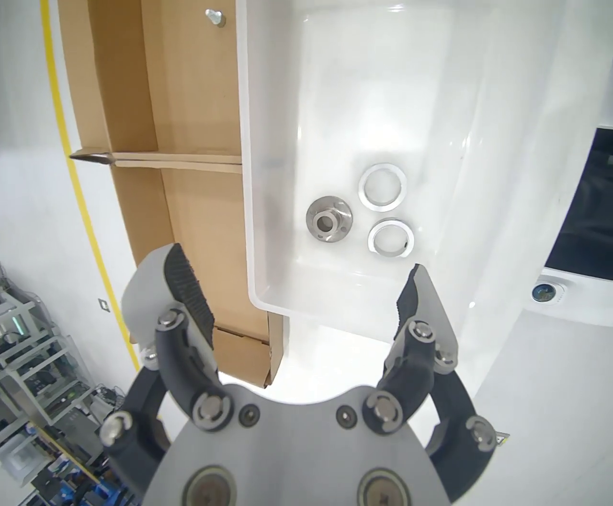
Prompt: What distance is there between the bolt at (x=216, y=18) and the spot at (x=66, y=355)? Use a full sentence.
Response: The distance of the bolt at (x=216, y=18) from the spot at (x=66, y=355) is about 166.1 inches.

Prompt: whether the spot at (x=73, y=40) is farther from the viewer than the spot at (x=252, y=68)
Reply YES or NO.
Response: YES

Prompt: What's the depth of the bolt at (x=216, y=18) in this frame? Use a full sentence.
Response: From where the picture was taken, the bolt at (x=216, y=18) is about 8.9 inches away.

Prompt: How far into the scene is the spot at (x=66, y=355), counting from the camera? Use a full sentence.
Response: Measured from the camera, the spot at (x=66, y=355) is 109.6 inches away.

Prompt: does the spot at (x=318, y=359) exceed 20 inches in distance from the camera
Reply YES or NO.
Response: NO

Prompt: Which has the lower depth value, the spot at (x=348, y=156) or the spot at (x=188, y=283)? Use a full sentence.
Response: Comparing how far the spot at (x=348, y=156) and the spot at (x=188, y=283) are from the camera, the nearer is the spot at (x=188, y=283).

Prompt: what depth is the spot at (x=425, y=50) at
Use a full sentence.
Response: In camera coordinates, the spot at (x=425, y=50) has a depth of 7.5 inches.

